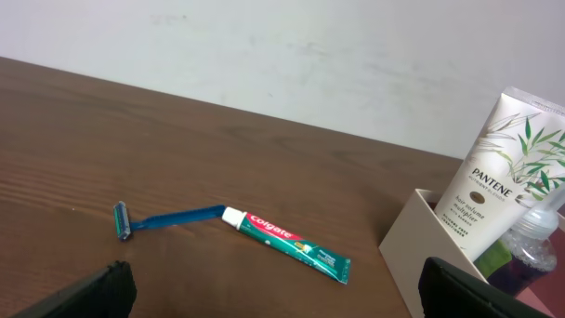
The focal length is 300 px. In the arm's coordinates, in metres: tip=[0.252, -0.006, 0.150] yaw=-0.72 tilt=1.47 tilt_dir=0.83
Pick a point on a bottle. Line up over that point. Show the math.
Bottle: at (532, 244)
Spot straight below the gripper: below the picture
Error right in the picture ≈ 0.244 m
Error up in the picture ≈ 0.119 m
Picture right, in the arm's axes = (cos(yaw), sin(yaw)) = (cos(-0.72), sin(-0.72)) = (0.752, -0.659)
Picture up, in the arm's axes = (-sin(yaw), cos(yaw)) = (0.659, 0.752)
Move = error right * picture right + error up * picture up = 0.244 * (0.752, -0.659) + 0.119 * (0.659, 0.752) = (0.262, -0.071) m
Target = tip + move = (0.252, -0.006) + (0.262, -0.071) = (0.514, -0.077) m
Distance to move = sqrt(0.262^2 + (-0.071)^2) = 0.271 m
Lined up before moving (within 0.02 m)? 0.271 >= 0.02, so no
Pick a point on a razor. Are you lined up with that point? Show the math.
Razor: at (156, 221)
Spot straight below the gripper: below the picture
Error right in the picture ≈ -0.081 m
Error up in the picture ≈ 0.173 m
Picture right, in the arm's axes = (cos(yaw), sin(yaw)) = (cos(-0.72), sin(-0.72)) = (0.752, -0.659)
Picture up, in the arm's axes = (-sin(yaw), cos(yaw)) = (0.659, 0.752)
Move = error right * picture right + error up * picture up = -0.081 * (0.752, -0.659) + 0.173 * (0.659, 0.752) = (0.053, 0.183) m
Target = tip + move = (0.252, -0.006) + (0.053, 0.183) = (0.305, 0.177) m
Distance to move = sqrt(0.053^2 + 0.183^2) = 0.191 m
Lined up (within 0.02 m)? 0.191 >= 0.02, so no
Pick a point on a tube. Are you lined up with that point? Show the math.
Tube: at (290, 244)
Spot straight below the gripper: below the picture
Error right in the picture ≈ 0.059 m
Error up in the picture ≈ 0.162 m
Picture right, in the arm's axes = (cos(yaw), sin(yaw)) = (cos(-0.72), sin(-0.72)) = (0.752, -0.659)
Picture up, in the arm's axes = (-sin(yaw), cos(yaw)) = (0.659, 0.752)
Move = error right * picture right + error up * picture up = 0.059 * (0.752, -0.659) + 0.162 * (0.659, 0.752) = (0.151, 0.083) m
Target = tip + move = (0.252, -0.006) + (0.151, 0.083) = (0.403, 0.077) m
Distance to move = sqrt(0.151^2 + 0.083^2) = 0.172 m
Lined up (within 0.02 m)? 0.172 >= 0.02, so no
